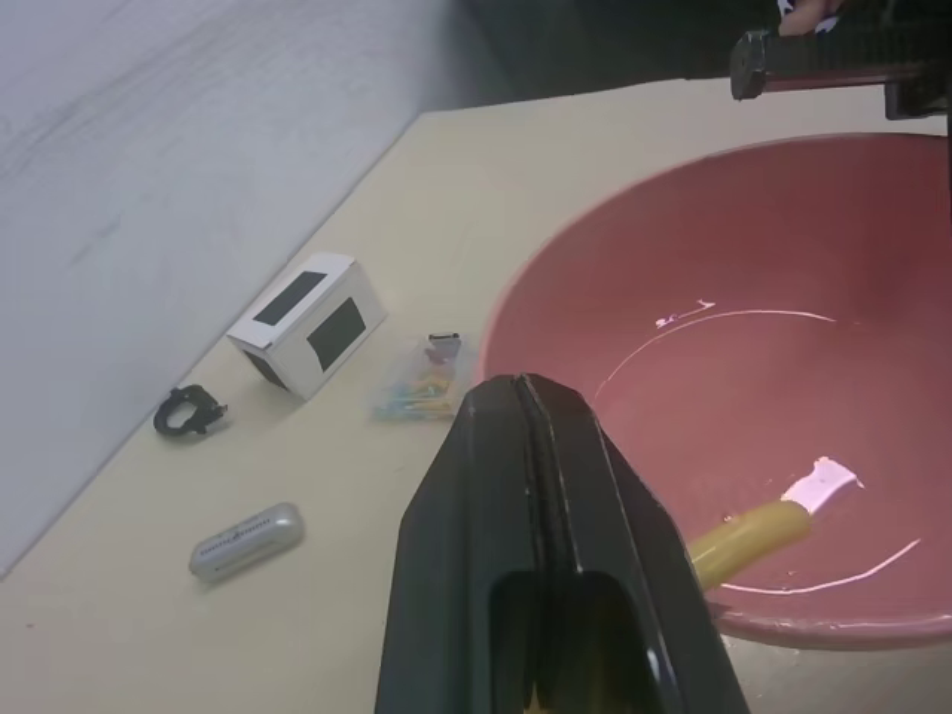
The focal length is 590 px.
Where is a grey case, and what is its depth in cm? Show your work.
Pixel: (247, 539)
Opposite edges: (190, 573), (302, 517)
Apparent size = √((302 - 190)² + (573 - 517)²) = 125 px
Physical size ≈ 8.1 cm
Distance = focal length · physical size / apparent size = 590 · 8.1 / 125 = 38.2 cm
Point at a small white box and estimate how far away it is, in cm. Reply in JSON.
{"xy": [304, 320], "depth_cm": 47.1}
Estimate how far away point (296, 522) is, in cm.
38.3
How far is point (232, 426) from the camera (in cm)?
50.9
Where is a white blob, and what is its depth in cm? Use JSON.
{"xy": [820, 479], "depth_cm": 15.6}
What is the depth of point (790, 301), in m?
0.200
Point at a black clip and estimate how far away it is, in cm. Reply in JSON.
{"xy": [188, 411], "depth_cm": 53.6}
